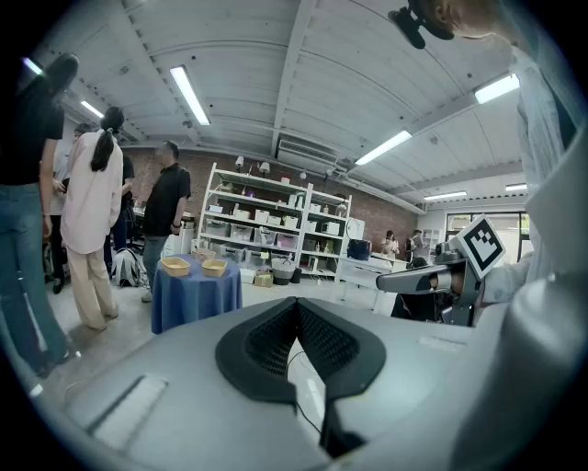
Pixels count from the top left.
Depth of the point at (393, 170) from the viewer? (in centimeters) 280.0 cm
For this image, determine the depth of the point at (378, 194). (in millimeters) 3632 mm
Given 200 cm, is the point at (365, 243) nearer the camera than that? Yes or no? yes
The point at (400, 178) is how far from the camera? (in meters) 3.079 m
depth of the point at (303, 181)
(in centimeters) 328.6 cm
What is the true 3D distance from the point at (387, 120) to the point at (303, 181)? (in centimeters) 217.1 cm
